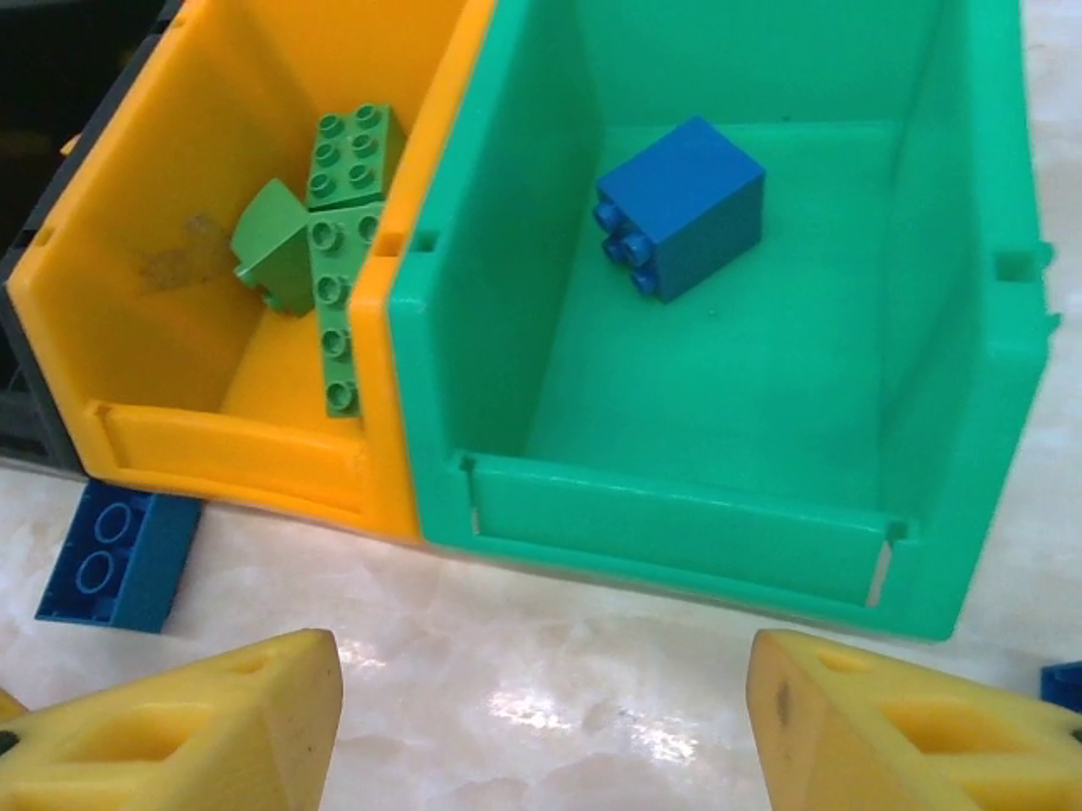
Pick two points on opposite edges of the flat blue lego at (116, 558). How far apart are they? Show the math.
Physical span ≈ 3.9 cm
Edges: (64, 542), (180, 579)
Span in the image = √((180 - 64)² + (579 - 542)²) = 122 px
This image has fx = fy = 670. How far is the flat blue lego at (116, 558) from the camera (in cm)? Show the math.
Distance = focal length · physical span / span in the image = 670 · 3.9 / 122 = 21.4 cm
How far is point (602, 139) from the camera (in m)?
0.247
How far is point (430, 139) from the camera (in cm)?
16.3
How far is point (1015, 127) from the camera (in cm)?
12.2
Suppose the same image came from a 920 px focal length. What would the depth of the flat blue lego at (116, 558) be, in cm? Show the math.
Distance = focal length · physical span / span in the image = 920 · 3.9 / 122 = 29.4 cm
